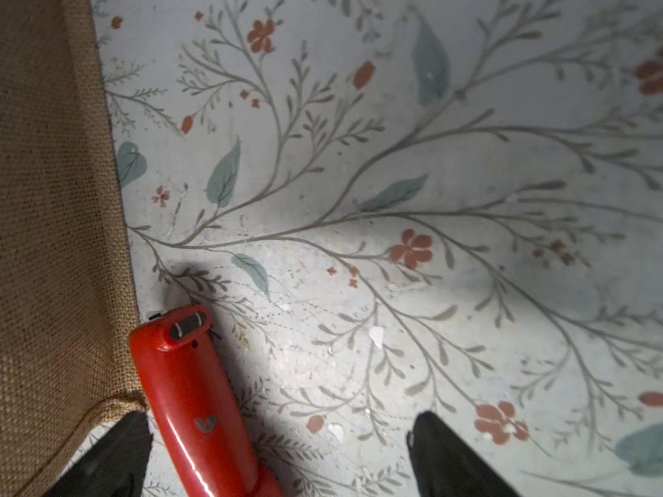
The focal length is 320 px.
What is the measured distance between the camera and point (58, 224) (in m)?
0.135

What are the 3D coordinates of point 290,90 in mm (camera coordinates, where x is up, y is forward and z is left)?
(63, 138, 18)

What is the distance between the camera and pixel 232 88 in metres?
0.142

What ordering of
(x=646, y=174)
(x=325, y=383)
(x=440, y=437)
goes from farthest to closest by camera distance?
(x=325, y=383) → (x=646, y=174) → (x=440, y=437)

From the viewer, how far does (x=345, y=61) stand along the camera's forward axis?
132mm

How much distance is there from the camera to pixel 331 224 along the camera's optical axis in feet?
0.473

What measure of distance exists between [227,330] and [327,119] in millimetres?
108

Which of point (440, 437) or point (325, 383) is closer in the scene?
point (440, 437)

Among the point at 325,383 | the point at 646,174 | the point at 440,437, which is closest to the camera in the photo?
the point at 440,437

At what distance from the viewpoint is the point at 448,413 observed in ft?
0.488

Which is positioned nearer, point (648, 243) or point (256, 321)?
point (648, 243)

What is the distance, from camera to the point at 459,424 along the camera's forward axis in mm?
149

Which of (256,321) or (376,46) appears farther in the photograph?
(256,321)

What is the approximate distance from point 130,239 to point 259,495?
0.137m

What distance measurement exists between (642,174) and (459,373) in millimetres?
89

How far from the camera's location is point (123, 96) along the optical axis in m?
0.153

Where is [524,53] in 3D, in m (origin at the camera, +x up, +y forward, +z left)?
(0.062, 0.122, -0.065)

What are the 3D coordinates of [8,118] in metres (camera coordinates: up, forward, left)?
(0.050, 0.114, 0.132)

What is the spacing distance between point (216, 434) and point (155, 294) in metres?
0.077

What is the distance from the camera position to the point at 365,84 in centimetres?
13.2

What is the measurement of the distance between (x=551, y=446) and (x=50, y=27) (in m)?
0.278

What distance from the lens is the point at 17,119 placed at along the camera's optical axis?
11.8cm

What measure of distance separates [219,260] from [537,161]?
0.137 m
